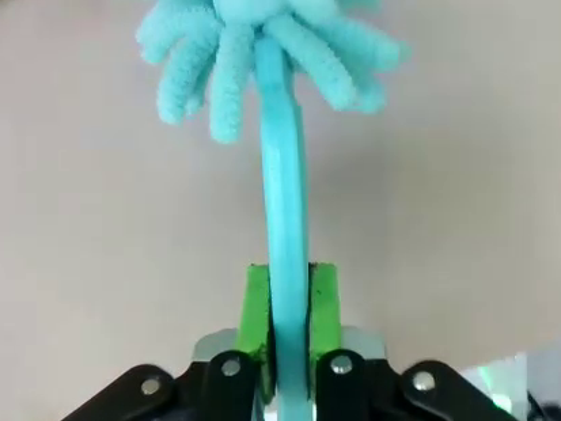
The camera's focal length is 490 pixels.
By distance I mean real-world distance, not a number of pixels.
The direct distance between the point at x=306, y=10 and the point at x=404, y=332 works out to 13.4 in.
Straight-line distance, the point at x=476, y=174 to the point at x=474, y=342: 5.9 in.
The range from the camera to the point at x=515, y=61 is 12.8 in.
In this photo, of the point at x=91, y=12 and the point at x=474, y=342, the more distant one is the point at x=474, y=342.
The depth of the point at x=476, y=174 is 13.8 in.
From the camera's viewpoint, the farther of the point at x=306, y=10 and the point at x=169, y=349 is the point at x=169, y=349.
